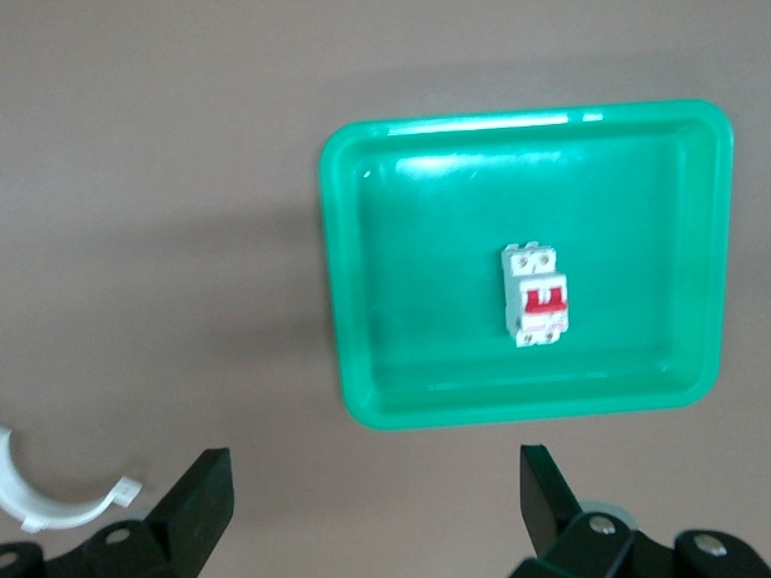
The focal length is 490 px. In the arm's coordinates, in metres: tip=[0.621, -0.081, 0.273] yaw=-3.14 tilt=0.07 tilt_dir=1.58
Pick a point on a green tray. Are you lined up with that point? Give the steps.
Green tray: at (623, 185)
Spot straight below the gripper: (392, 285)
Offset right in the image: about 0.200 m
Offset up in the image: about 0.086 m
Image right, in the arm's axes = (cos(yaw), sin(yaw)) = (cos(-3.14), sin(-3.14)) = (-1.000, -0.002)
Image up, in the arm's axes = (-sin(yaw), cos(yaw)) = (0.002, -1.000)
Move = offset right * image right + offset up * image up = 0.200 * (-1.000, -0.002) + 0.086 * (0.002, -1.000) = (-0.200, -0.086) m
New position = tip + move = (0.621, -0.081) + (-0.200, -0.086) = (0.421, -0.167) m
Length of the move = sqrt((-0.200)^2 + (-0.086)^2) = 0.218 m
Lined up (within 0.02 m)? 0.218 >= 0.02, so no
